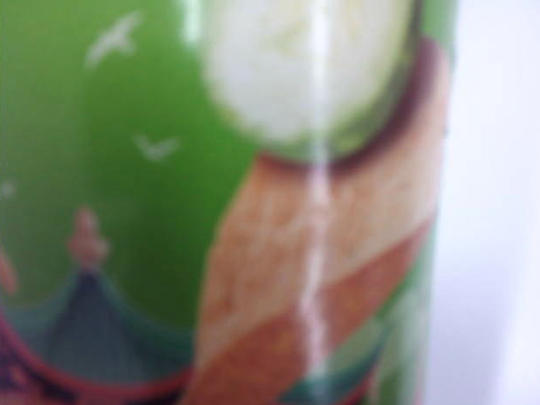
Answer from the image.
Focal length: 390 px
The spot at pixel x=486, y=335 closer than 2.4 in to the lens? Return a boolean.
False
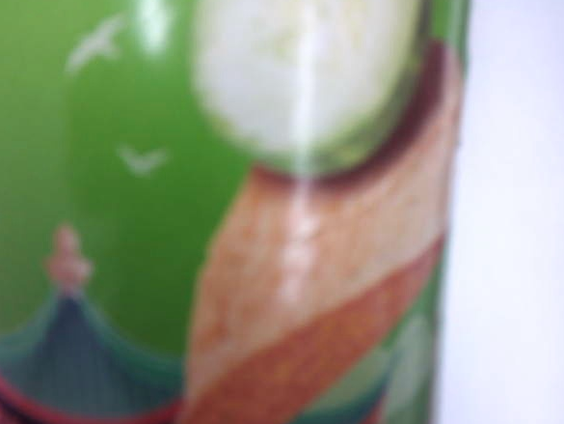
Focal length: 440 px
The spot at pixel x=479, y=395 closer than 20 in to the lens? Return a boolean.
True
